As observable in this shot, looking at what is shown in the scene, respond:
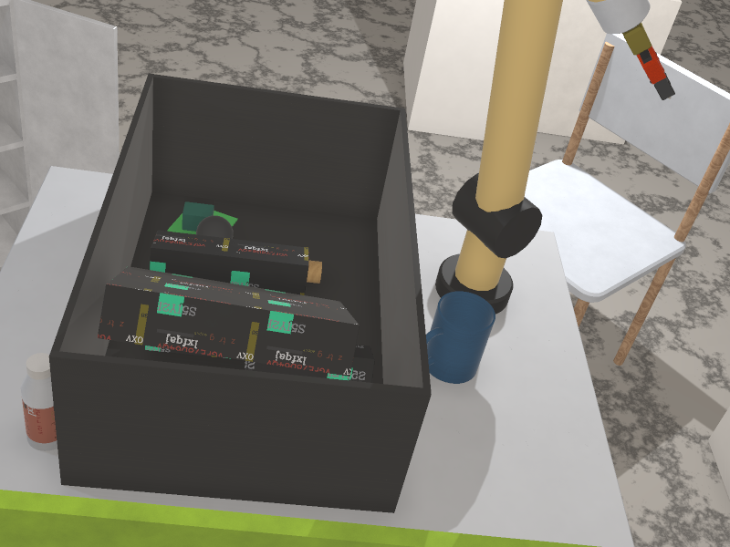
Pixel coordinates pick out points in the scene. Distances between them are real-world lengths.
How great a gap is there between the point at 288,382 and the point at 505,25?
1.681ft

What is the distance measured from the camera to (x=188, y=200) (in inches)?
59.44

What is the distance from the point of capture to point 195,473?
105.2cm

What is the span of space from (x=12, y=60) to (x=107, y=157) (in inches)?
12.17

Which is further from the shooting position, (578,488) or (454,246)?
(454,246)

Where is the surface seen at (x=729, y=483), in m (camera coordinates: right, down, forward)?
(0.922, 0.532, 2.280)

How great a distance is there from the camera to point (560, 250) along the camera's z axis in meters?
2.18

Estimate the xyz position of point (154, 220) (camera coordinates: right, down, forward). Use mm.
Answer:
(-340, -86, 1456)

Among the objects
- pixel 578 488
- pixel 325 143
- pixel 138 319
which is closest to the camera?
pixel 138 319

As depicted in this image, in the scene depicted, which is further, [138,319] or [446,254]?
[446,254]

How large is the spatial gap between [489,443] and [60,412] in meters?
0.56

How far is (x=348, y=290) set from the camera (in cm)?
140.3

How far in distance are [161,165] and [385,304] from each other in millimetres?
451

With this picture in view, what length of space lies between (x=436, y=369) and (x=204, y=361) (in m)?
0.33

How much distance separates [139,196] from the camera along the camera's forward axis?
1.37 meters

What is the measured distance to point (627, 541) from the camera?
44.58 inches

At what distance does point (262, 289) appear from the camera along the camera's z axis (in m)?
1.18

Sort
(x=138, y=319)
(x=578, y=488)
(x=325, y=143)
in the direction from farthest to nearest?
(x=325, y=143) > (x=578, y=488) > (x=138, y=319)

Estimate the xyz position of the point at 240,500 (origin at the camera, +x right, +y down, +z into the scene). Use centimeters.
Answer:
(-15.0, 27.5, 108.6)

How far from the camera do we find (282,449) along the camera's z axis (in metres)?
1.03

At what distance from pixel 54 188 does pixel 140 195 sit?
0.19m

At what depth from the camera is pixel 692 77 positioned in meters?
2.13

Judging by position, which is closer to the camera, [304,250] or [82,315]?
[82,315]
